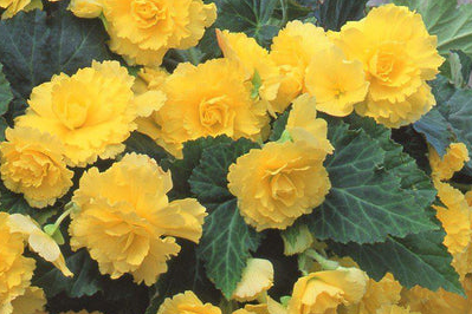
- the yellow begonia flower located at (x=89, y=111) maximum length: 0.090m
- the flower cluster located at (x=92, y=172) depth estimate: 0.868m
